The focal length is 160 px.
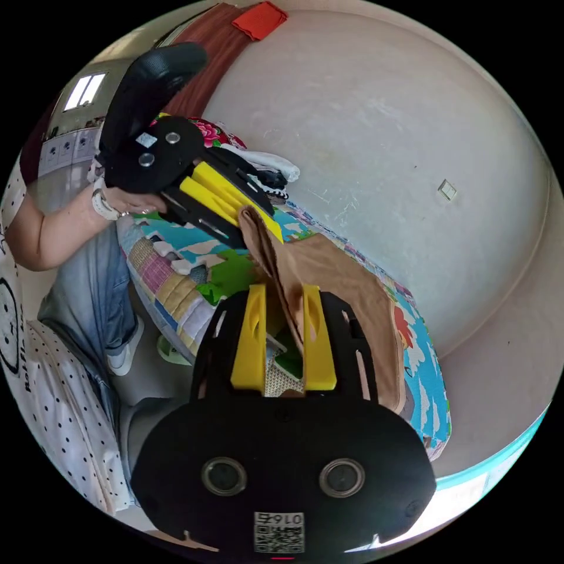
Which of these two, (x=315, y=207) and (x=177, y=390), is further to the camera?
(x=315, y=207)

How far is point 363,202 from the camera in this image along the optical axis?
1171mm

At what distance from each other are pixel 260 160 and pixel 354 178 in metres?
0.766

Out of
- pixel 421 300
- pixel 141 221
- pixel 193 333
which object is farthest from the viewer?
pixel 421 300

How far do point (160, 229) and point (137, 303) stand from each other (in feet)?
2.915

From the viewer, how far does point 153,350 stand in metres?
0.769

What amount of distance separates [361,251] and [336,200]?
49.1cm

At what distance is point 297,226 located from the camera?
37.33 inches

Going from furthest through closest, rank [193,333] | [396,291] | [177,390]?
1. [396,291]
2. [177,390]
3. [193,333]

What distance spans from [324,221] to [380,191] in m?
0.558

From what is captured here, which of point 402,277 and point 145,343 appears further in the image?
point 402,277

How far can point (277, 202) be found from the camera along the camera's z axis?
118.2 cm

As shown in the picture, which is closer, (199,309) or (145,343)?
(199,309)

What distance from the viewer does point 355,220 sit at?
126.2 centimetres

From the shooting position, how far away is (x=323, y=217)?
1366 mm

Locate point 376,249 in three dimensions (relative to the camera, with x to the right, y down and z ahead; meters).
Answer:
(0.810, -0.329, 1.287)

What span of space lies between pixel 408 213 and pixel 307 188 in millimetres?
892

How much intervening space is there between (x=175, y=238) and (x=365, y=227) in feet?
4.503

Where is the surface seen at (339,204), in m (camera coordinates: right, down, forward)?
(0.477, -0.707, 1.261)

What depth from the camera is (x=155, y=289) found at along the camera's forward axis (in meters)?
0.330

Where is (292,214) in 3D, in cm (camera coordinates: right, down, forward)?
(7.0, -53.5, 115.3)

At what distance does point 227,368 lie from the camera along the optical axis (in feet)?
0.207

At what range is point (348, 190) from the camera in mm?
1176
